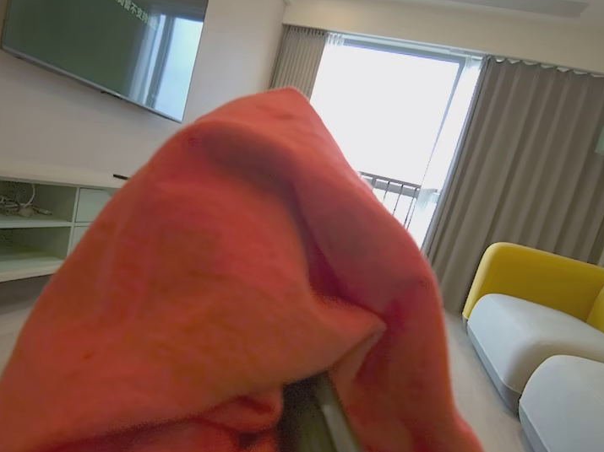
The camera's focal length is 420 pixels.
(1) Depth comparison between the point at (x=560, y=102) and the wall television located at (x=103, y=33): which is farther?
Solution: Comparing the wall television located at (x=103, y=33) and the point at (x=560, y=102), the more distant object is the point at (x=560, y=102).
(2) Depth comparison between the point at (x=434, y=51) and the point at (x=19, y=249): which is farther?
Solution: Comparing the point at (x=19, y=249) and the point at (x=434, y=51), the more distant object is the point at (x=434, y=51).
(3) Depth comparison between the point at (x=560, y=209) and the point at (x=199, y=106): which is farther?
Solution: Comparing the point at (x=199, y=106) and the point at (x=560, y=209), the more distant object is the point at (x=560, y=209).
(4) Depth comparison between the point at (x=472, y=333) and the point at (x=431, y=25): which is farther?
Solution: Comparing the point at (x=431, y=25) and the point at (x=472, y=333), the more distant object is the point at (x=431, y=25).
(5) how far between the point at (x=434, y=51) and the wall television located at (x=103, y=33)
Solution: The wall television located at (x=103, y=33) lies at a distance from the point at (x=434, y=51) of about 2.68 meters.
